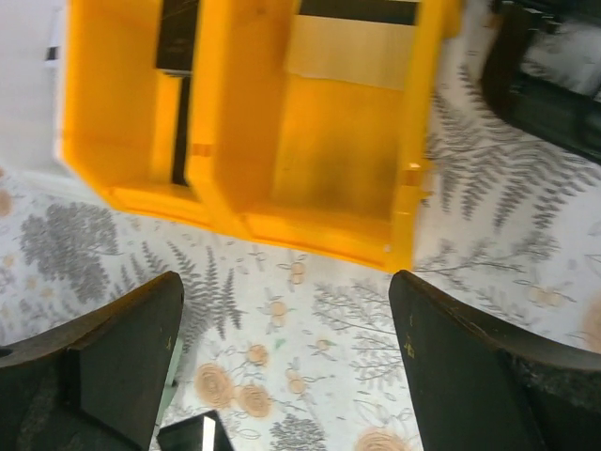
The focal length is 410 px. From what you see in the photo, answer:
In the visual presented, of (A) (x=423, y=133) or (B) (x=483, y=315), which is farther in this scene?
(A) (x=423, y=133)

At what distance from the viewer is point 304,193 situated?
28.9cm

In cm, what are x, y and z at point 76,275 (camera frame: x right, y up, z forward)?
(-22.9, -5.1, 40.4)

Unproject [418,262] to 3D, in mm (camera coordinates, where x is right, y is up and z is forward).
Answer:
(75, -24, 263)

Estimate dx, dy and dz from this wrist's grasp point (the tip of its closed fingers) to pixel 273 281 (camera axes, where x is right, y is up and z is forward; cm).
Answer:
(-1.5, -2.3, 15.9)

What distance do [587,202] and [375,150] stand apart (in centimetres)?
12.1

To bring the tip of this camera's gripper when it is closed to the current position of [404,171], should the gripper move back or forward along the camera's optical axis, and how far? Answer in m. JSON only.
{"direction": "forward", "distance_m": 0.037}

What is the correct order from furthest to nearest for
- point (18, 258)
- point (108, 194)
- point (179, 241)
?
1. point (18, 258)
2. point (179, 241)
3. point (108, 194)

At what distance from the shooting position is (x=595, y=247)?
22.3 centimetres

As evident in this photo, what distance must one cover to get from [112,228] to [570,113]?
36.1cm

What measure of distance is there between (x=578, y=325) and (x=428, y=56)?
17.1 cm

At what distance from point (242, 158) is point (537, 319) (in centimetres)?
20.0

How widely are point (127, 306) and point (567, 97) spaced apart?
0.221 m

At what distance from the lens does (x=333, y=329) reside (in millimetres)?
291

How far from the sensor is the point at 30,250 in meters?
0.433

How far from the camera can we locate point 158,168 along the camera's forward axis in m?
0.341

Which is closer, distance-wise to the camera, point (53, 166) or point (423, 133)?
point (423, 133)

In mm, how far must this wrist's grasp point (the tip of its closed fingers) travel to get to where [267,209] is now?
122

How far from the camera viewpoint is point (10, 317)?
1.508 ft

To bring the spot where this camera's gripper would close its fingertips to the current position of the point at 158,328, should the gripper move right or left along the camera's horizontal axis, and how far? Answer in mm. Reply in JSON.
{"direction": "left", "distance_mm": 37}

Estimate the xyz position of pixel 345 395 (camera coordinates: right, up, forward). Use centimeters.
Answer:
(3.2, -12.2, 29.2)

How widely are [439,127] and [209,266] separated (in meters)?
0.202

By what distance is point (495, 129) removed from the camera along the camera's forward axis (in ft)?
0.784

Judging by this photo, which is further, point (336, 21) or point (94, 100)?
point (94, 100)

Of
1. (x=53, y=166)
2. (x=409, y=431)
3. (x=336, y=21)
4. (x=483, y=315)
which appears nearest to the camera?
(x=483, y=315)

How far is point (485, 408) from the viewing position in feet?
0.255

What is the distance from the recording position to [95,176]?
29.5 centimetres
